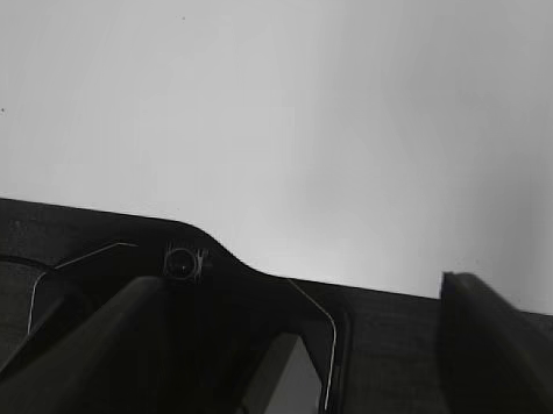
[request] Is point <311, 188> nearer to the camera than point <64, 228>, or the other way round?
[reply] Point <311, 188>.
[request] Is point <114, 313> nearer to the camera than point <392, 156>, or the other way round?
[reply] Point <114, 313>.
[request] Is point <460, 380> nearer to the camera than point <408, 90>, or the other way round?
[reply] Point <460, 380>.
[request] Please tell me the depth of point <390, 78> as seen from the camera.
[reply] 11.6 inches.
